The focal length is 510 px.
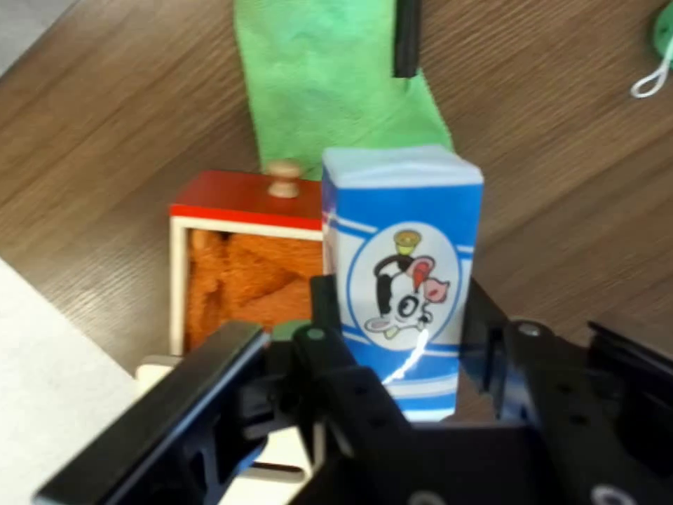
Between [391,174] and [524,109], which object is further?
[524,109]

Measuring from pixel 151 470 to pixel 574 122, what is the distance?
1.140ft

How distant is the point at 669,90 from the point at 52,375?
146.1 centimetres

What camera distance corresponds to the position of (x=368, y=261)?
0.148 metres

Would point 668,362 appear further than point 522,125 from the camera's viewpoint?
No

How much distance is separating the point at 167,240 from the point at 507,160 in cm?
25.1

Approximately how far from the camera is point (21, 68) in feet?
1.066

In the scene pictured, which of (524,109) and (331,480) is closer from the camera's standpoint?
(331,480)

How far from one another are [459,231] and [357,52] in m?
0.201

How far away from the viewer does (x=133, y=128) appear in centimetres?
34.4

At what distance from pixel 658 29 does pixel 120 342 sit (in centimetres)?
44.1

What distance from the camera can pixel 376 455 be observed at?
7.9cm

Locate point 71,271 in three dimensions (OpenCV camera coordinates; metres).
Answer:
(-0.209, 0.015, 0.395)

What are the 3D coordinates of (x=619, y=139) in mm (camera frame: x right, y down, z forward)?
(188, -76, 354)

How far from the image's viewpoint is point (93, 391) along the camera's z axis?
1.369 meters

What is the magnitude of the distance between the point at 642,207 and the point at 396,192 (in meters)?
0.309

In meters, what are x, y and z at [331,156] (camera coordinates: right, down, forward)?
(-0.002, -0.030, 0.159)

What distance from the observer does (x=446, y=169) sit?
0.468ft

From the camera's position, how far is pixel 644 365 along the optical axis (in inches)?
4.62

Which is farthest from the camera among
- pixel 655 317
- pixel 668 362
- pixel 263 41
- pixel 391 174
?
pixel 655 317

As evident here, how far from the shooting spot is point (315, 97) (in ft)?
1.057

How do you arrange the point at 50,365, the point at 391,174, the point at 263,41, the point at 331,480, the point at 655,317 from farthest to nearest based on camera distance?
the point at 50,365 → the point at 655,317 → the point at 263,41 → the point at 391,174 → the point at 331,480

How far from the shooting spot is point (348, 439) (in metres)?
0.084
